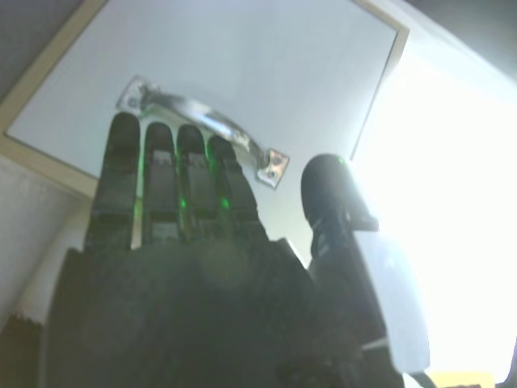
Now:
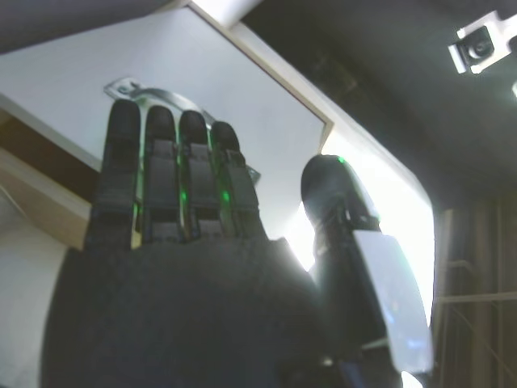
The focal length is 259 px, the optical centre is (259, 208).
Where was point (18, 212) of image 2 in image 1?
[76, 196]
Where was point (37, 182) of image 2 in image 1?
[64, 178]
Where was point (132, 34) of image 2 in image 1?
out of view
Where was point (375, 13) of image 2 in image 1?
out of view
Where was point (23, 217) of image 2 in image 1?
[82, 200]
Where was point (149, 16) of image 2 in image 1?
out of view
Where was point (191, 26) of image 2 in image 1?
out of view
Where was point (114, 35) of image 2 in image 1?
out of view
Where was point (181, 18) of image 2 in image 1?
out of view
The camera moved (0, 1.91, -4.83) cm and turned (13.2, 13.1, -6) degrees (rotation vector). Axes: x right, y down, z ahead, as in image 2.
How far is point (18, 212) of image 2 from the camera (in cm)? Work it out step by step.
Match in image 1: (76, 196)
Lens distortion: too large to triangulate
Depth by eye ≈ 30.4 cm
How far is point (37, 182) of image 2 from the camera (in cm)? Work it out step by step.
Match in image 1: (64, 178)
Lens distortion: too large to triangulate
Depth by eye ≈ 18.7 cm
